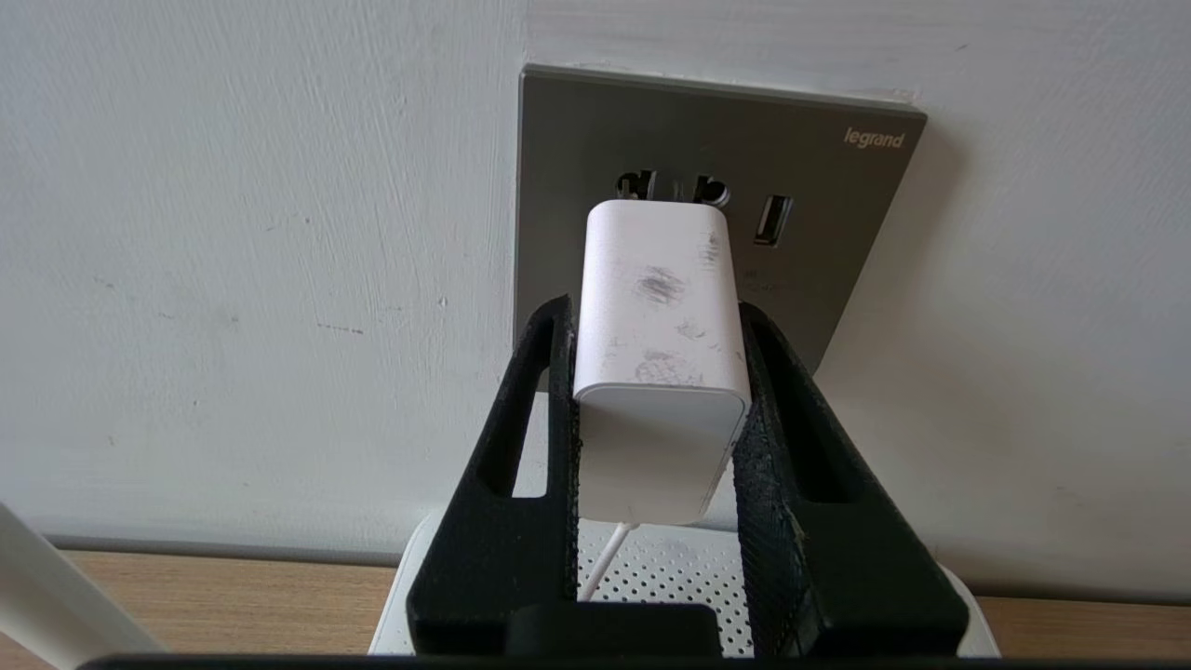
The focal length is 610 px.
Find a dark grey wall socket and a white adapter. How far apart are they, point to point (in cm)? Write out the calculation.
Dark grey wall socket: at (838, 213), depth ≈ 13.8 cm
White adapter: at (655, 317), depth ≈ 10.3 cm
Gap in the image plane ≈ 5.2 cm
Depth gap = 13.8 - 10.3 = 3.5 cm
Distance = √(gap in the image plane² + depth gap²) = √(5.2² + 3.5²) = 6.3 cm
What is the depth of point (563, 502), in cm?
8.0
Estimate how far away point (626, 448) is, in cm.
10.9
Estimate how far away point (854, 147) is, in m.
0.128
